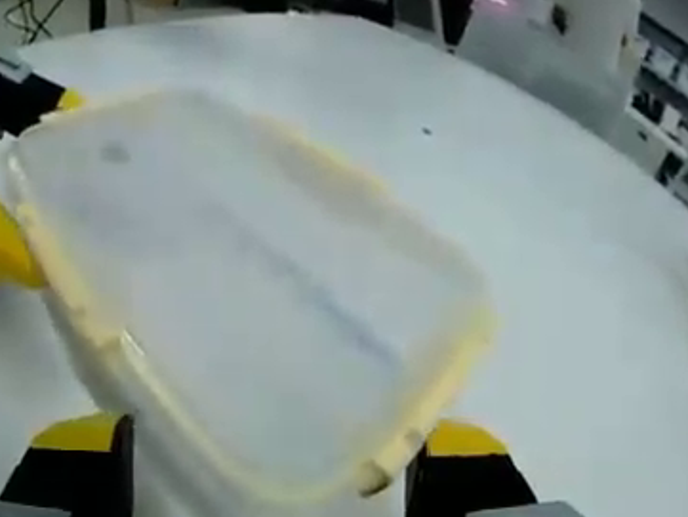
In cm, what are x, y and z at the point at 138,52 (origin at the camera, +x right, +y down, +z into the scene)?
(-24.7, -26.0, 40.9)

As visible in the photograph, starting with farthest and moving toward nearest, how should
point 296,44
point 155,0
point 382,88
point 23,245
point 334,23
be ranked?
1. point 155,0
2. point 334,23
3. point 296,44
4. point 382,88
5. point 23,245

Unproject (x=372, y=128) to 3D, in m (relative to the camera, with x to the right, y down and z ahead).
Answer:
(0.030, -0.123, 0.374)

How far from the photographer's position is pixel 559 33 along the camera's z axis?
187.1 cm

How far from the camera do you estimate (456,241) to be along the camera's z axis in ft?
0.890

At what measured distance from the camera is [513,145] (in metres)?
0.467

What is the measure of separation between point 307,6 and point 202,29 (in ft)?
15.557

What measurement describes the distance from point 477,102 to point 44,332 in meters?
0.616

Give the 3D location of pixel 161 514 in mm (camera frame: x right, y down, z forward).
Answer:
(-57, 89, 107)

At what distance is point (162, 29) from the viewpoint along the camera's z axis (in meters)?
0.516

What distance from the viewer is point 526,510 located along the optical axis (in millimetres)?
57

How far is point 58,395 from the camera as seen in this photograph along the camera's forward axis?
0.399 feet

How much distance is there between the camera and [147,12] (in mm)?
3437

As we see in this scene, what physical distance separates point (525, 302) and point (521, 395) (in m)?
0.074

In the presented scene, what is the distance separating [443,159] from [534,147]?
0.217 m

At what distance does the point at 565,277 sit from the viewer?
281mm

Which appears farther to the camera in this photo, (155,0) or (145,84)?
(155,0)

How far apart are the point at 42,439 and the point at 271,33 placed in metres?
0.674

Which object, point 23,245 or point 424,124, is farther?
point 424,124

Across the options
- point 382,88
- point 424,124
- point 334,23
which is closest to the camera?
point 424,124

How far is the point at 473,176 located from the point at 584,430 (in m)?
0.243

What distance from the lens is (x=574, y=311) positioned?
255mm

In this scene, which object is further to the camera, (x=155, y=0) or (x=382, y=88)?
(x=155, y=0)
